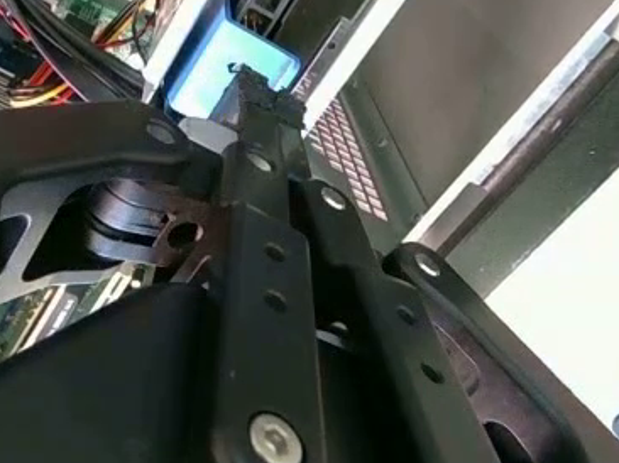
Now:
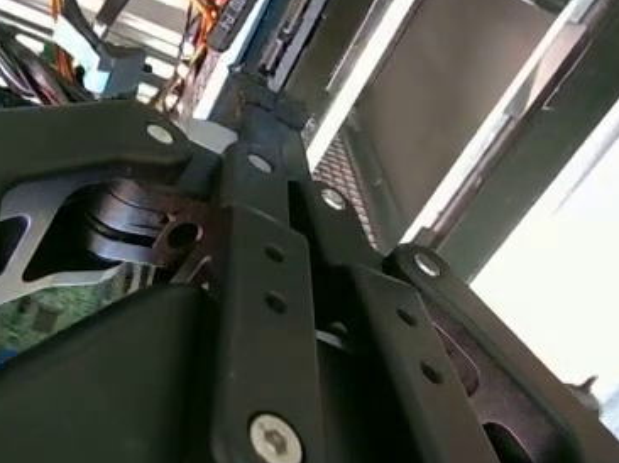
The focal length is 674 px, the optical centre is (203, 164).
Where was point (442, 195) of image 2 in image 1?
[503, 141]
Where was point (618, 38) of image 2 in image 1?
out of view
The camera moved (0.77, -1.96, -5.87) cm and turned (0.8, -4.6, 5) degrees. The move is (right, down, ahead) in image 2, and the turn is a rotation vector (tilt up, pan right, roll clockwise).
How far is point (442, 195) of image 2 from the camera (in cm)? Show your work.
In image 1: (503, 141)
Lens distortion: small
Corrected for the turn = (503, 141) rotated by (-0.8, 4.6, -5) degrees = (567, 120)
Disparity in x = 567 - 442 = 125 px
Pixels from centre = 567 - 203 = 364 px
Depth = (focal length * move right - pixels from centre * move ahead) / disparity = (674 * 0.77 - 364 * (-5.87)) / 125 = (518.98 - (-2136.68)) / 125 = 2655.66 / 125 = 21.2 cm
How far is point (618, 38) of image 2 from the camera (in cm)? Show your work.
In image 1: out of view, so can't triangulate
Depth ≈ 17.9 cm
